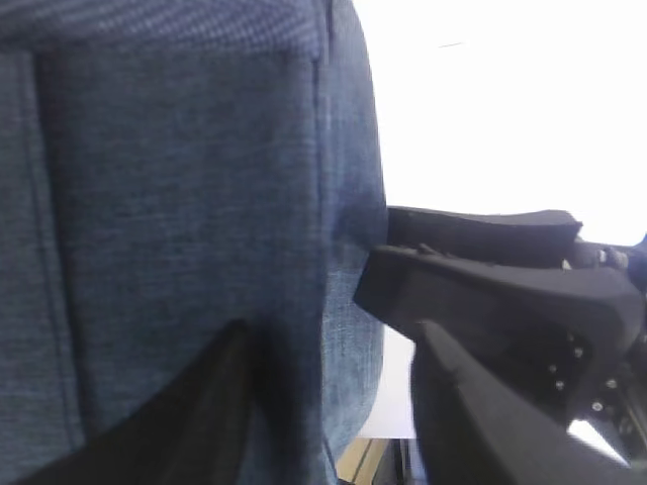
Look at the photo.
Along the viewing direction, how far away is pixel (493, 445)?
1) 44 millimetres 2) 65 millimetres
2) 65 millimetres
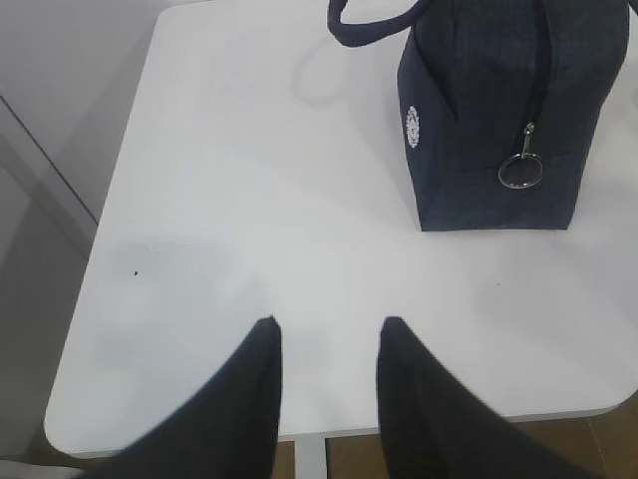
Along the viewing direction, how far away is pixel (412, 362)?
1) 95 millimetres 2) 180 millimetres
1) 95 millimetres
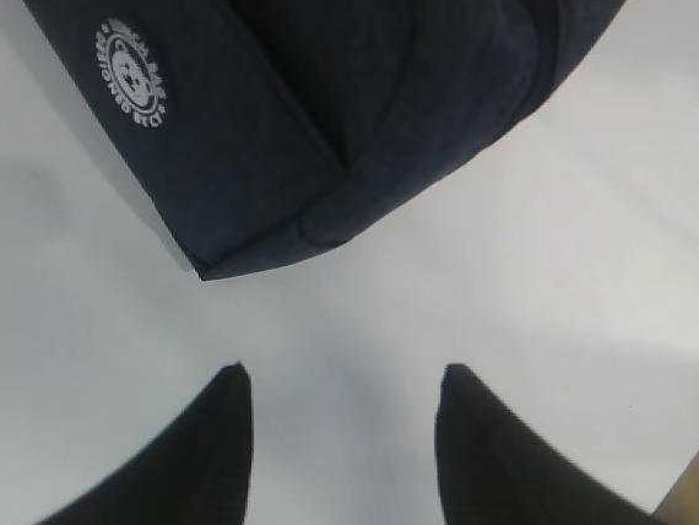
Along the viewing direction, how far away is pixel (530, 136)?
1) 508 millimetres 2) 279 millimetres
2) 279 millimetres
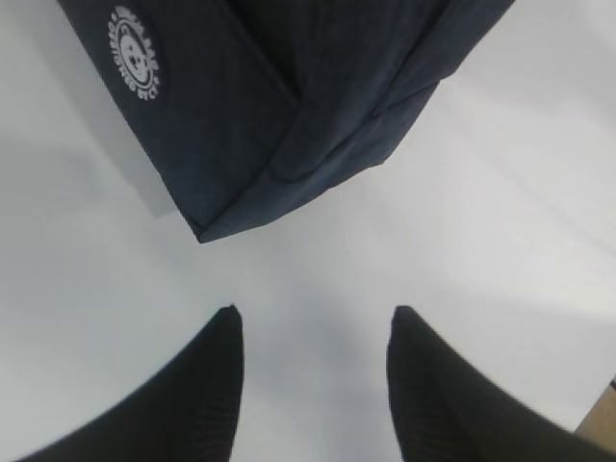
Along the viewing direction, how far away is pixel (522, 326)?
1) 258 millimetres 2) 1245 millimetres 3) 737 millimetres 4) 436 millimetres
1) 258 millimetres
